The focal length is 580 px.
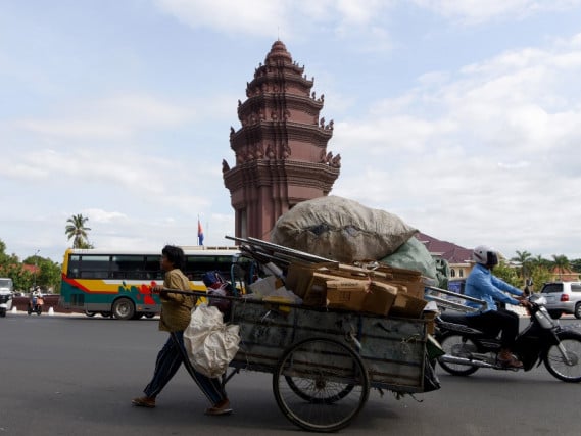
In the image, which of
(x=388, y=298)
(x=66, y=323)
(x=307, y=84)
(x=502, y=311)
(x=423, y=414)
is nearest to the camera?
(x=388, y=298)

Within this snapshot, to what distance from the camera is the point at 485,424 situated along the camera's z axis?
507cm

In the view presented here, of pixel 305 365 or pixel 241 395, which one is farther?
pixel 241 395

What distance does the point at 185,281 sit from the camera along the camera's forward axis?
5086 millimetres

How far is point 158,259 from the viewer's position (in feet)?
73.0

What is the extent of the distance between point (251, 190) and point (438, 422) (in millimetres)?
30201

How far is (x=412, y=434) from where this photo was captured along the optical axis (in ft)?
15.4

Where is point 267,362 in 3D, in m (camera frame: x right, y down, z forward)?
(-0.19, 1.19, 4.77)

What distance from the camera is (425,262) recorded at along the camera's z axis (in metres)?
5.77

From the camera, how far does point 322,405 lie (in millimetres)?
5090

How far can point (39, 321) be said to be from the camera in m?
21.2

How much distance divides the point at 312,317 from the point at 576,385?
4.21 m

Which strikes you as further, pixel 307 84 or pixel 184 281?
pixel 307 84

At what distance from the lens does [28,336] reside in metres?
13.8

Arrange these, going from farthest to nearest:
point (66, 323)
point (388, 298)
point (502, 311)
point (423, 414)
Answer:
point (66, 323), point (502, 311), point (423, 414), point (388, 298)

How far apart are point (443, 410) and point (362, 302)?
5.72 feet

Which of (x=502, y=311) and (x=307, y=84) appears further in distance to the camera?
(x=307, y=84)

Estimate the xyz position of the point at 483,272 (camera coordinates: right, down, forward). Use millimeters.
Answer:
(2415, 677, 7317)

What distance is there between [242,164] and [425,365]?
30.5m

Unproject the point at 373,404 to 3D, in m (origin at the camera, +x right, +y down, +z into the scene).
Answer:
(0.81, 1.84, 5.74)

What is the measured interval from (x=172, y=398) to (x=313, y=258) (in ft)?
7.33

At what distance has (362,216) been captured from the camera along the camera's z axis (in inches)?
221

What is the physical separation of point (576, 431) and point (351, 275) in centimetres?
229
